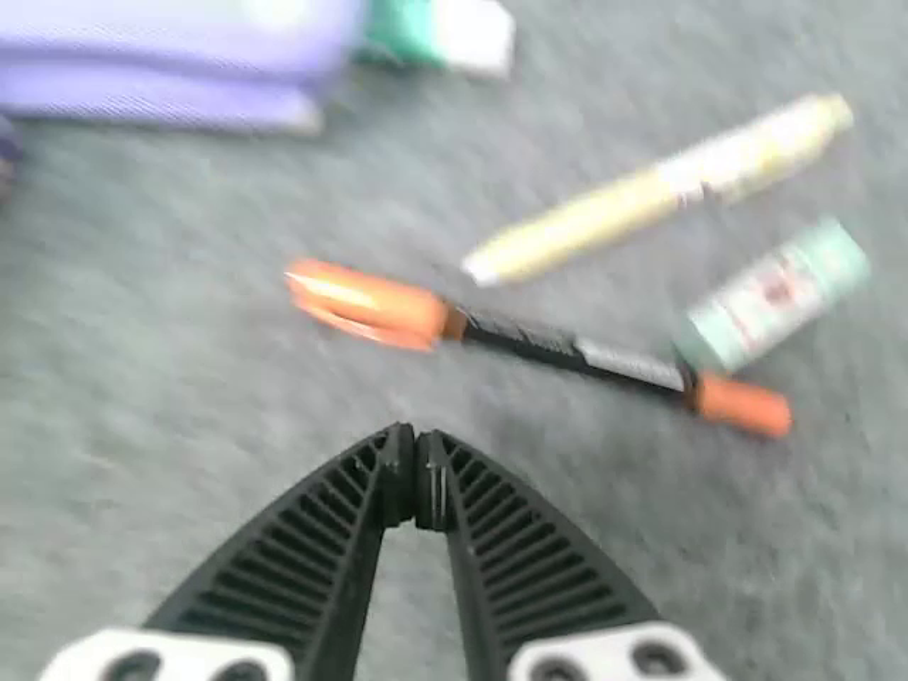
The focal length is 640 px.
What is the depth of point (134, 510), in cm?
16.3
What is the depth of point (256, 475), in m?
0.168
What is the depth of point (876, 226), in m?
0.210
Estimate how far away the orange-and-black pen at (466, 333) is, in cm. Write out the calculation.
Physical span ≈ 14.4 cm
Edge pixels: (289, 284), (788, 423)
Span in the image = √((788 − 289)² + (423 − 284)²) = 518 px
Depth = focal length × physical span / span in the image = 640 × 14.4 / 518 = 17.8 cm
